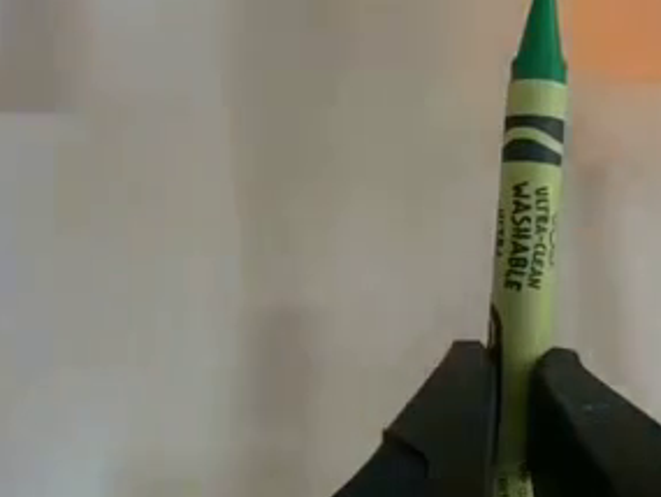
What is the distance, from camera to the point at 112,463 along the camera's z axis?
0.226 metres

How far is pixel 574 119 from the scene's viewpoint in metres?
0.265

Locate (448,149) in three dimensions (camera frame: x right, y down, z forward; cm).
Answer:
(4.1, -3.4, 25.8)

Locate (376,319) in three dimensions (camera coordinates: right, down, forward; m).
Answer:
(0.015, 0.022, 0.242)

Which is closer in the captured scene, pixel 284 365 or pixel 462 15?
pixel 284 365

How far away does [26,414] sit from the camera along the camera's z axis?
0.746 ft

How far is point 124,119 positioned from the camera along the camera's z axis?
0.250m

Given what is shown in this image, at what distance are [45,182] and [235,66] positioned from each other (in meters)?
0.069

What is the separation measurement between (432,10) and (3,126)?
14.4 cm

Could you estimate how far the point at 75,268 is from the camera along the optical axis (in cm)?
23.8

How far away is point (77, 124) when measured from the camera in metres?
0.249

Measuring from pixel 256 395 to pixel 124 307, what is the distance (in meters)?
0.047

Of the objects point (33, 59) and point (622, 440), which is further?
point (33, 59)

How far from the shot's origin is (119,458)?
22.6 cm

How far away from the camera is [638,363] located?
0.246m

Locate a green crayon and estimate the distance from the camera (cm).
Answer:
(525, 175), 10.1 cm

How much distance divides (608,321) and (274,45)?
14.7 cm

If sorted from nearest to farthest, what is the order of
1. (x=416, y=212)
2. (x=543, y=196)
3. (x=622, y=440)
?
(x=622, y=440) < (x=543, y=196) < (x=416, y=212)
